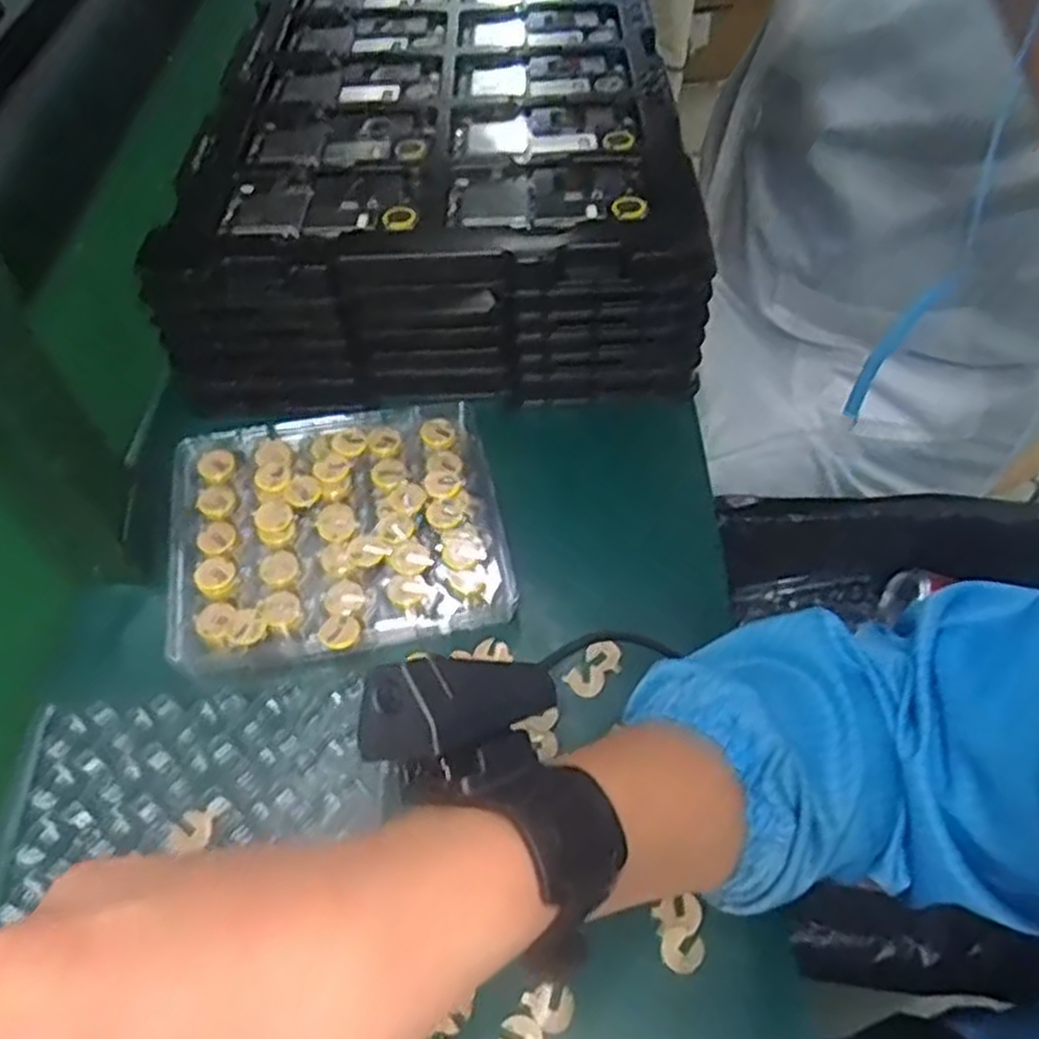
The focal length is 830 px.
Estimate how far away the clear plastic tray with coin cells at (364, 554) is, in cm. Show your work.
Edge pixels: (168, 539), (505, 539)
Physical span ≈ 18.4 cm
Apparent span = 505 - 168 = 337 px
Distance from the camera = focal length × physical span / apparent span = 830 × 18.4 / 337 = 45.3 cm
